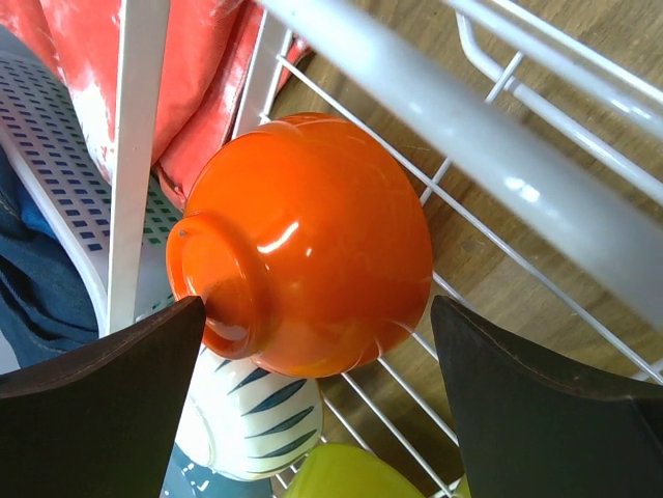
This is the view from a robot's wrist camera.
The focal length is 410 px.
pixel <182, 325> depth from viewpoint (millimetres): 130
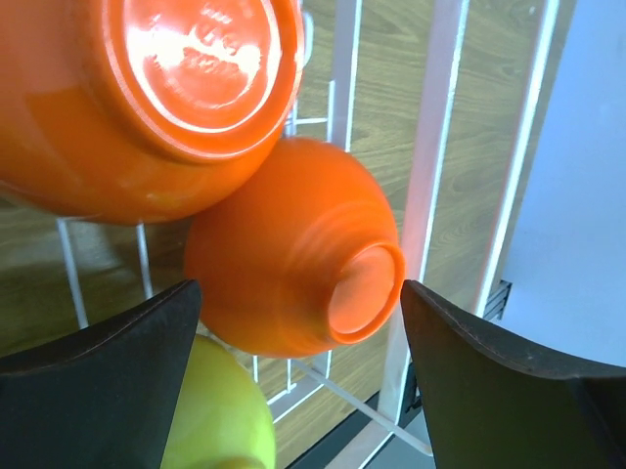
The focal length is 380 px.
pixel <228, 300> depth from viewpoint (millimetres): 148
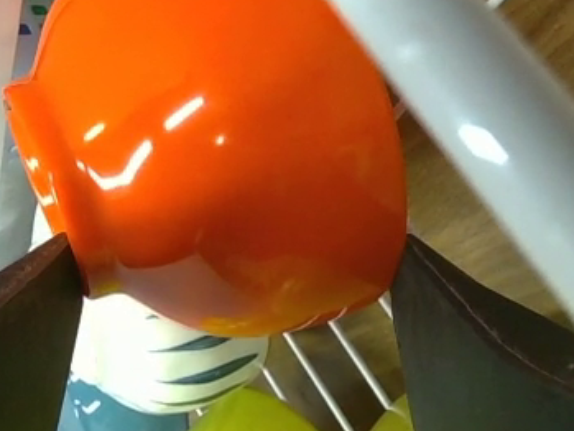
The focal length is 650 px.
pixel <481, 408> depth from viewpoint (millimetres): 89
